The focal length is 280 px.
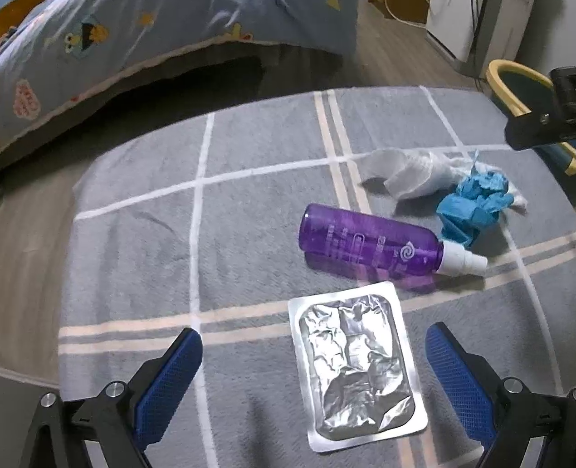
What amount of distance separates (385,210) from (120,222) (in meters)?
0.226

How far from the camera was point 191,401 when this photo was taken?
0.144m

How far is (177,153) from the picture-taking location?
10.04 inches

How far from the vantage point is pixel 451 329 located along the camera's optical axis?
149 mm

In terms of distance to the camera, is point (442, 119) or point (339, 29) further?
point (339, 29)

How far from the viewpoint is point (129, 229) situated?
21.6 centimetres

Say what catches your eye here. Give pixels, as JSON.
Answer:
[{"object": "bin", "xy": [508, 83]}]

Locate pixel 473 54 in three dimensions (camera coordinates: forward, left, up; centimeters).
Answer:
(64.3, -60.5, 63.3)

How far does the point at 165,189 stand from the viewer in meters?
0.234

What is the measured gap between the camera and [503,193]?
0.503 feet

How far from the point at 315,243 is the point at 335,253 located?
1.3 cm

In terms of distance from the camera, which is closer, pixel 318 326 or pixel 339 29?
pixel 318 326

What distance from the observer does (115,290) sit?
0.618 ft

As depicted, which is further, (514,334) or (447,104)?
(447,104)

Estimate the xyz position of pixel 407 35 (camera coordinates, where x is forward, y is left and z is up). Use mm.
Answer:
(922, -497, 895)

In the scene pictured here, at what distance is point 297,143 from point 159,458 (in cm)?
27.1

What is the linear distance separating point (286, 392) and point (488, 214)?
0.566ft

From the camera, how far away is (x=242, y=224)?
206mm
